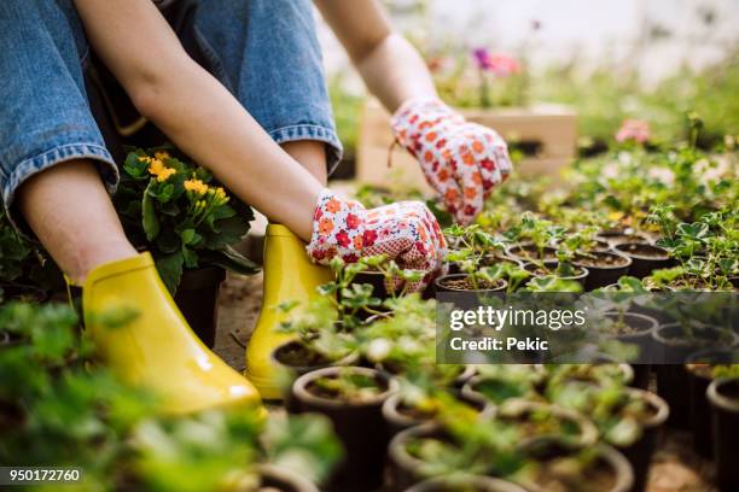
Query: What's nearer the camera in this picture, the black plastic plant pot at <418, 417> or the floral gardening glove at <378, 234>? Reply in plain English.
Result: Between the black plastic plant pot at <418, 417> and the floral gardening glove at <378, 234>, the lens is nearest to the black plastic plant pot.
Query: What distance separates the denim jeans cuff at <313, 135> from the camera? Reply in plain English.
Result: Seen from the camera, the denim jeans cuff at <313, 135> lies at a depth of 156 centimetres.
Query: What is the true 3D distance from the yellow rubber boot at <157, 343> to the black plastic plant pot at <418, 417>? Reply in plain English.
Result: As the crow flies, the yellow rubber boot at <157, 343> to the black plastic plant pot at <418, 417> is 30 centimetres.
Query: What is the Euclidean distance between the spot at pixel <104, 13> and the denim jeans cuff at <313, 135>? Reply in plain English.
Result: The distance from the spot at pixel <104, 13> to the denim jeans cuff at <313, 135> is 30 centimetres.
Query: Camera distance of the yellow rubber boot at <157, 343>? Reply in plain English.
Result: The z-distance from the camera to the yellow rubber boot at <157, 343> is 129 centimetres.
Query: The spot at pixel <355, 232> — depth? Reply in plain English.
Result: The depth of the spot at pixel <355, 232> is 145 centimetres.
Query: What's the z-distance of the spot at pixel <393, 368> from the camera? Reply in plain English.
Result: Looking through the camera, the spot at pixel <393, 368> is about 126 centimetres away.
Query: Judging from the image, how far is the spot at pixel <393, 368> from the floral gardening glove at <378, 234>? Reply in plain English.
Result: The 3D distance between the spot at pixel <393, 368> and the floral gardening glove at <378, 234> comes to 24 centimetres.
